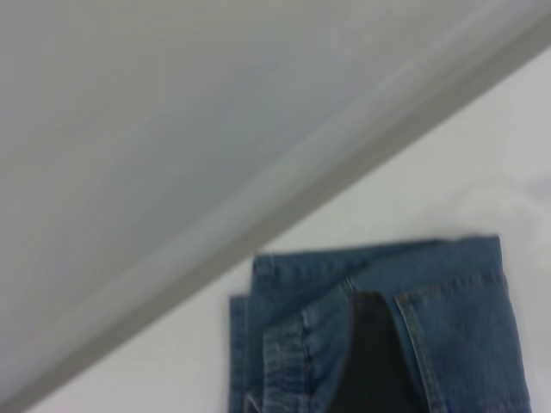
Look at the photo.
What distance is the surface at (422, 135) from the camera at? around 60.3 centimetres
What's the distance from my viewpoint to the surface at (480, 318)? around 50.4 centimetres
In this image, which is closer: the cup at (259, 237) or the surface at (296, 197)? cup not visible
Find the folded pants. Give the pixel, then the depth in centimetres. (448, 309), 51.0 centimetres
